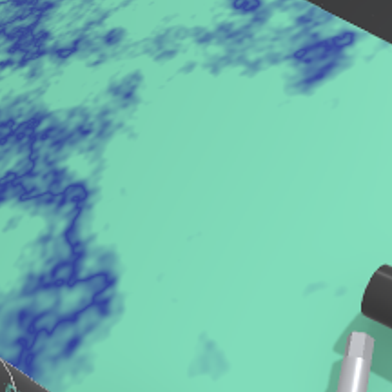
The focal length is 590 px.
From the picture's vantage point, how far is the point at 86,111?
372 millimetres

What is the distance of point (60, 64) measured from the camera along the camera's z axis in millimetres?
418

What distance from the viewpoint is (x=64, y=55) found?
0.424 meters

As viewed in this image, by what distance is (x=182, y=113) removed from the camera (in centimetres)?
33.8

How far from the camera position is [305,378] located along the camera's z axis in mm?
215

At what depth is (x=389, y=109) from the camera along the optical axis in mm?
284

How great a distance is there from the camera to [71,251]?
300mm

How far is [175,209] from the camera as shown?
293 mm
